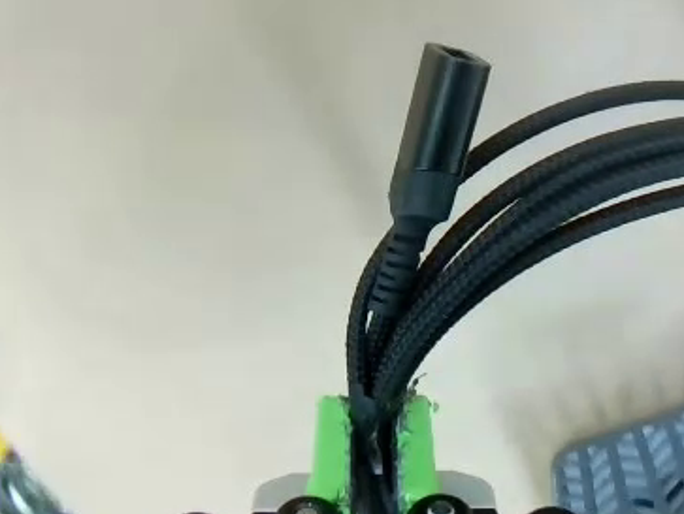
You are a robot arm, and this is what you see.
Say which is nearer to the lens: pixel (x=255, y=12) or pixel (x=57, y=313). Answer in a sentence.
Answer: Comparing how far pixel (x=255, y=12) and pixel (x=57, y=313) are from the camera, the nearer is pixel (x=255, y=12).
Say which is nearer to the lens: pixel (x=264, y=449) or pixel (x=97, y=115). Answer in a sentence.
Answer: Comparing how far pixel (x=264, y=449) and pixel (x=97, y=115) are from the camera, the nearer is pixel (x=97, y=115).
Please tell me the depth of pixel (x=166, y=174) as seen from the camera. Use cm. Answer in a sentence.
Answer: From the lens, pixel (x=166, y=174) is about 29.4 centimeters away.
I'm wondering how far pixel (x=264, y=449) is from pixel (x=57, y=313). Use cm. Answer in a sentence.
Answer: A string stretched from pixel (x=57, y=313) to pixel (x=264, y=449) would measure 13.3 centimeters.
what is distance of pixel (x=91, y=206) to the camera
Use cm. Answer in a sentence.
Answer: The scene depth at pixel (x=91, y=206) is 30.6 centimeters.
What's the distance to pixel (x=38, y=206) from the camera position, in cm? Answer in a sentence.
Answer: In this image, the depth of pixel (x=38, y=206) is roughly 30.9 centimeters.
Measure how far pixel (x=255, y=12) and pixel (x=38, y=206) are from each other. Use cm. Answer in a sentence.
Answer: Pixel (x=255, y=12) and pixel (x=38, y=206) sit about 14.4 centimeters from each other.
